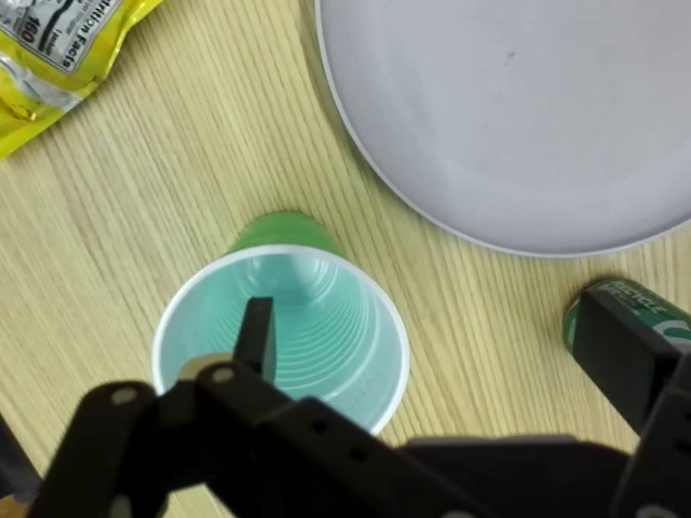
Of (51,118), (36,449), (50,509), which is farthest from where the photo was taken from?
(36,449)

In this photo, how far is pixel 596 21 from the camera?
0.29 m

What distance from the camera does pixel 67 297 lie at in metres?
0.31

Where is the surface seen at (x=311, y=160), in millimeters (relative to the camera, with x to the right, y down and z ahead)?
(-18, -52, 297)

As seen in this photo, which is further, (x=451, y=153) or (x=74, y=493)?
(x=451, y=153)

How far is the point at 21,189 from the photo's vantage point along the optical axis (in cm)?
28.8

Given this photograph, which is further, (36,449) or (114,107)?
(36,449)

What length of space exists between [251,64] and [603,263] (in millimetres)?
226

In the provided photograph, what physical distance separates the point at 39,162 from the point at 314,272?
0.507 feet

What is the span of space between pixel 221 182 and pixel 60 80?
0.09 m

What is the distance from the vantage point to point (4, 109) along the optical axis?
0.24 meters

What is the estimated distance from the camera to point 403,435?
352 millimetres

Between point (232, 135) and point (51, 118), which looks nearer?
point (51, 118)

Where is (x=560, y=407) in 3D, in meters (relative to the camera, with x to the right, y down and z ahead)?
(0.134, 0.093, 0.359)

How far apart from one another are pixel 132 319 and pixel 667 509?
289 millimetres

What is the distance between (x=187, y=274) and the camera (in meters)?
0.31

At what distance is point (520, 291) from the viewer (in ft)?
1.09

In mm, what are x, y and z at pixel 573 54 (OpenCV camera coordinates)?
(116, -104, 293)

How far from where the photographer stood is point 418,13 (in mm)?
280

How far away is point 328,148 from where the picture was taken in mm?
296

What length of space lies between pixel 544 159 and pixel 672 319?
10.2 centimetres

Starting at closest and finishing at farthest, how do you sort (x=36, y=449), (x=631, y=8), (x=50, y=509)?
(x=50, y=509)
(x=631, y=8)
(x=36, y=449)
